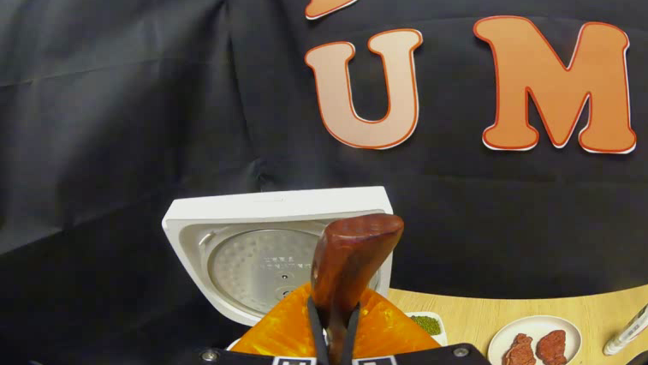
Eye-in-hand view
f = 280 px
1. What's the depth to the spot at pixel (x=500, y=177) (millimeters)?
Roughly 491 millimeters.
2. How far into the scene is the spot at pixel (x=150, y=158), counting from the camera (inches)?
25.1 inches from the camera.
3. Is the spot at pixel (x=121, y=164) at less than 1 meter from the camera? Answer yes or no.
Yes
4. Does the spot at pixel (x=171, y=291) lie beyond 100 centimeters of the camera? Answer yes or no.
No
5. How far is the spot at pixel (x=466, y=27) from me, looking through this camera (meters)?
About 0.419 meters from the camera.
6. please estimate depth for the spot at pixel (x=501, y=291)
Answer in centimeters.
54.3 centimeters, roughly.
